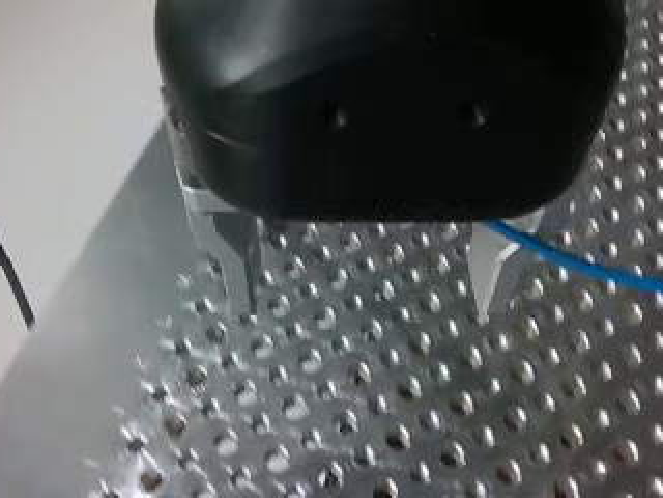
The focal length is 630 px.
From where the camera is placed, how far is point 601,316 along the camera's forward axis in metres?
0.263

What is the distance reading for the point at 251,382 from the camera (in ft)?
0.799

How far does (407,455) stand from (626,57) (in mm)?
261

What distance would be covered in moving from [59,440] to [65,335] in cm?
4.4

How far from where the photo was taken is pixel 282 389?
0.242 m

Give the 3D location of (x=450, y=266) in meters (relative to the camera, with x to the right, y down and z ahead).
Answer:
(0.052, 0.008, 0.276)

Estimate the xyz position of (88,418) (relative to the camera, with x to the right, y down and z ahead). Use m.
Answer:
(-0.092, 0.064, 0.235)

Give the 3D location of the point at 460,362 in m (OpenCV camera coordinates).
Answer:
(0.052, 0.045, 0.251)

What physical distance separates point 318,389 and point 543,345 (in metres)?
0.093

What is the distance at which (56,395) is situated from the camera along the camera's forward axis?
0.239 meters

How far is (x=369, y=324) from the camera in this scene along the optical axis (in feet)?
0.852

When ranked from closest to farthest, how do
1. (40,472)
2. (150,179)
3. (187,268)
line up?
(40,472) → (187,268) → (150,179)

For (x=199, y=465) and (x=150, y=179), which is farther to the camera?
(x=150, y=179)

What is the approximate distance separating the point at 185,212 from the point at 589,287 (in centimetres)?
18.2

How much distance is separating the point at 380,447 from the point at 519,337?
7.4 cm

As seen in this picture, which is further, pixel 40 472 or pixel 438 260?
pixel 438 260

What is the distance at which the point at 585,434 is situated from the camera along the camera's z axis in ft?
0.770

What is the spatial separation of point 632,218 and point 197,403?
0.686 ft

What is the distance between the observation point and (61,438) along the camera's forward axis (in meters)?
0.230

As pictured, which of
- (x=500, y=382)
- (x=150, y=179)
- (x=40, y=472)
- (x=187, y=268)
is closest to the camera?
(x=40, y=472)

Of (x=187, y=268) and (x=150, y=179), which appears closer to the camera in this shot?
(x=187, y=268)

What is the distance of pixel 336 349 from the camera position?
252mm

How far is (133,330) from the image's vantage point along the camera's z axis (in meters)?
0.256
